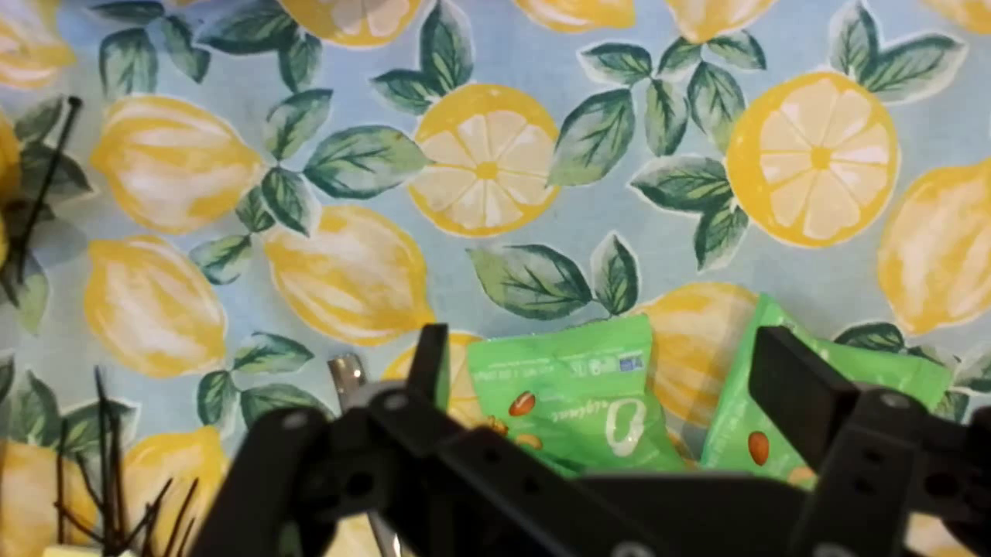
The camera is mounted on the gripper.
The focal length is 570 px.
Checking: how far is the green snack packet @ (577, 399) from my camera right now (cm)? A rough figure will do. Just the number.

25

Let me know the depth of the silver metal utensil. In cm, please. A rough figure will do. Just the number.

28

